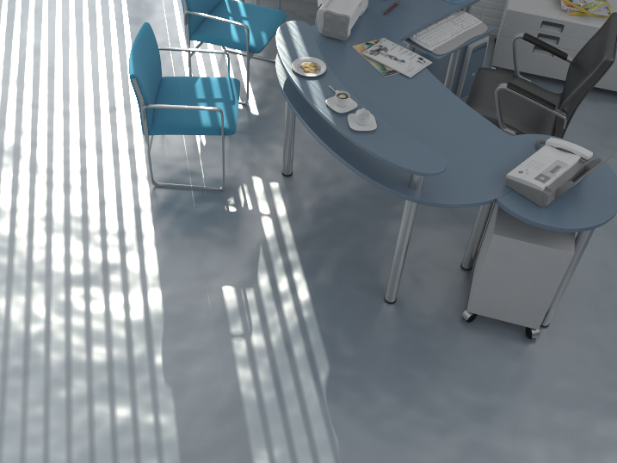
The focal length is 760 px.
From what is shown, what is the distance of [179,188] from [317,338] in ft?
4.11

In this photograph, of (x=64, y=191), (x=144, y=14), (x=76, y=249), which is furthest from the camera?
(x=144, y=14)

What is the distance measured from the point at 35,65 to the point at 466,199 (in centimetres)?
312

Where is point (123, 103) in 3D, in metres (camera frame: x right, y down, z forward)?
(-1.13, -0.78, 4.75)

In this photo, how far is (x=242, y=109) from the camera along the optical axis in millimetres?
4787

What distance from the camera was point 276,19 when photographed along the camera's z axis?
4.80m

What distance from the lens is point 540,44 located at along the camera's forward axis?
429 cm

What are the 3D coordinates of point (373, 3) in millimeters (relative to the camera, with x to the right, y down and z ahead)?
(360, -1266, 4295)

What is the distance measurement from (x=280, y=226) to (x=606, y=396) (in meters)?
1.83

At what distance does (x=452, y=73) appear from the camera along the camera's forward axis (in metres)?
4.80

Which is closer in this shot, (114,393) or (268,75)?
(114,393)

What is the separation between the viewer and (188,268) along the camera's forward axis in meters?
3.84

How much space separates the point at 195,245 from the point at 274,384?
0.93m

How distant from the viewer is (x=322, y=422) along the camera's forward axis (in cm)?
326

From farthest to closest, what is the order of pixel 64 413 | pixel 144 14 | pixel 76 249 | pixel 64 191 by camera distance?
pixel 144 14, pixel 64 191, pixel 76 249, pixel 64 413

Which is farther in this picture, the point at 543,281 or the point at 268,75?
the point at 268,75

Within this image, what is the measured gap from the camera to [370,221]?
164 inches

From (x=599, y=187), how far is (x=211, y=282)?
1867 mm

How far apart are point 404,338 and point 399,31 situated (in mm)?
1649

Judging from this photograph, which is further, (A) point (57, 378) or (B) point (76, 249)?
(B) point (76, 249)

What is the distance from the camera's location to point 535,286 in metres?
3.42

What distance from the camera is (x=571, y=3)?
16.1ft

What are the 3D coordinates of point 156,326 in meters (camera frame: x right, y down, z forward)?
(-0.71, 0.45, 3.57)
